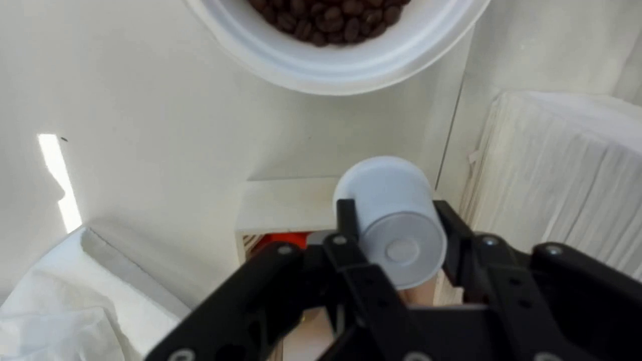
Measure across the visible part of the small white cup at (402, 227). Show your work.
True span ≈ 6.1 cm
Opposite edges: (360, 161), (433, 275)
Apparent span = sqrt((433 - 360)^2 + (275 - 161)^2) = 135 px
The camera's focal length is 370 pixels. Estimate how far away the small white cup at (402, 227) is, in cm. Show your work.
Depth = focal length * true span / apparent span = 370 * 6.1 / 135 = 16.7 cm
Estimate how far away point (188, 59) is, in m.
0.223
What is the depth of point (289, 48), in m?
0.185
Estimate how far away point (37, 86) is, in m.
0.221
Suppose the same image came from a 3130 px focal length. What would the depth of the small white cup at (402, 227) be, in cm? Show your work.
Depth = focal length * true span / apparent span = 3130 * 6.1 / 135 = 141.4 cm
